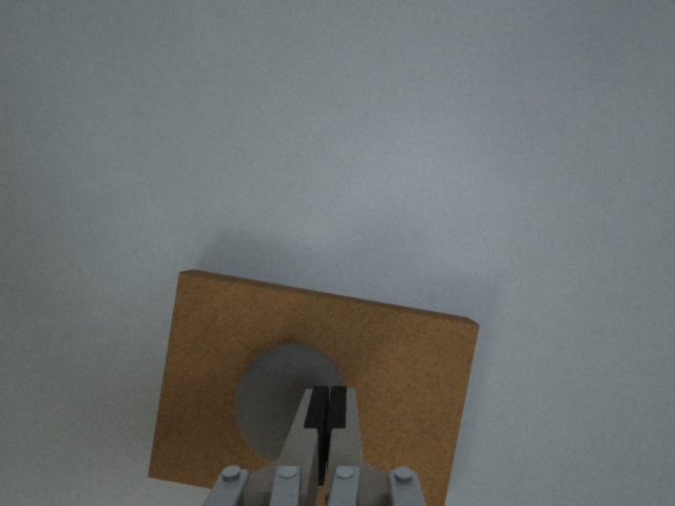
Looking at this photo, is the box at (x=359, y=335) farther from the camera than the ball at (x=278, y=393)?
[A] No
[B] Yes
=> B
How far away from the viewer does the point at (x=105, y=420) sit?
[A] 11 inches
[B] 7 inches
=> A
What's the camera depth reading for the point at (x=53, y=298)?
[A] 11 inches
[B] 18 inches
[C] 7 inches
=> A
I need to know if the point at (x=137, y=346) is closer than 20 inches to the camera.
[A] Yes
[B] No
=> A
In this picture, how far from the camera is the point at (x=185, y=174)?
[A] 6 inches
[B] 11 inches
[C] 21 inches
=> B
Depth of the point at (x=111, y=356) from the viewer?
[A] 5 inches
[B] 11 inches
=> B
